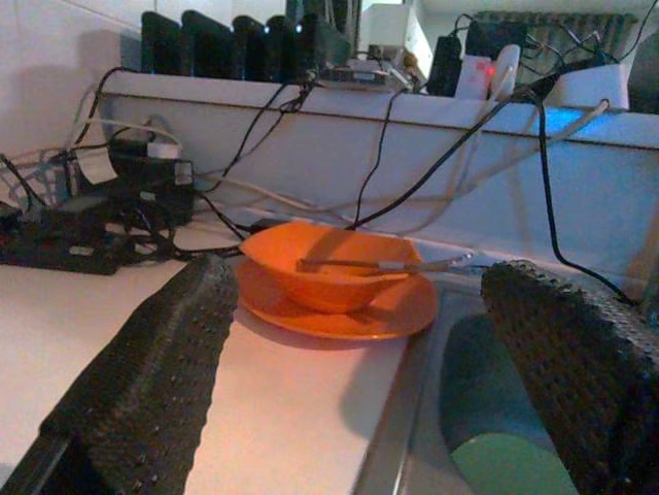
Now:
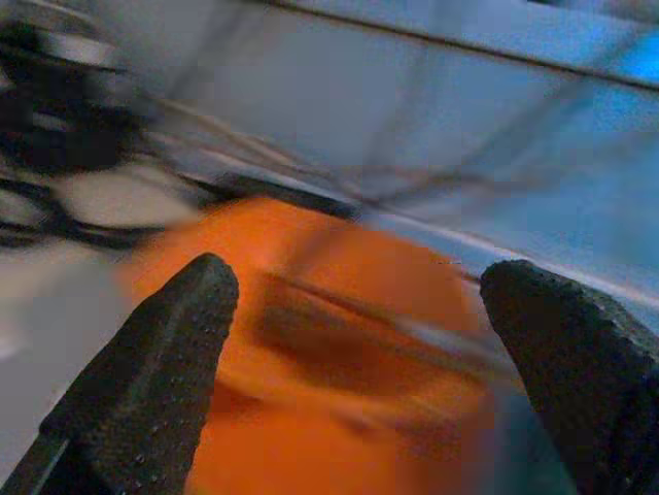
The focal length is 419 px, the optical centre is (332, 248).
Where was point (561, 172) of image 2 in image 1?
[474, 189]
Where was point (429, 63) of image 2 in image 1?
[385, 134]
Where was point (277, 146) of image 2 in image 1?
[295, 198]
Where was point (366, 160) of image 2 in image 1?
[354, 199]
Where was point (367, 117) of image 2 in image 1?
[351, 171]
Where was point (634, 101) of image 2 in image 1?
[503, 142]
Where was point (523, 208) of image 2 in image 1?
[458, 215]
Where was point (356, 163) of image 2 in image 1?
[348, 201]
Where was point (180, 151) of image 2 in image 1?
[227, 210]
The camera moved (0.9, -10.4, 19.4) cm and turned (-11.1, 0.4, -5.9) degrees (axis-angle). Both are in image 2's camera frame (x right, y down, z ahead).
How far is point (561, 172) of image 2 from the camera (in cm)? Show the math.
In image 1: (474, 189)
Lens distortion: small
With the camera's turn undone = (474, 189) rotated by (11.1, -0.4, 5.9) degrees = (487, 119)
Parallax in x = 487 - 561 = -74 px
Pixels from centre = 487 - 332 = 155 px
Depth = (focal length * move right - pixels from centre * move ahead) / parallax = (419 * 0.9 - 155 * 19.4) / (-74) = (377.1 - 3007) / (-74) = -2629.9 / (-74) = 35.5 cm
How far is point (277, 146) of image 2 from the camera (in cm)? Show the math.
In image 1: (295, 198)
Lens distortion: small
With the camera's turn undone = (295, 198) rotated by (11.1, -0.4, 5.9) degrees = (300, 109)
Parallax in y = 109 - 146 = -37 px
Pixels from centre = 109 - 248 = -139 px
Depth = (focal length * move down - pixels from centre * move ahead) / parallax = (419 * (-10.4) - (-139) * 19.4) / (-37) = (-4357.6 - (-2696.6)) / (-37) = -1661 / (-37) = 44.9 cm
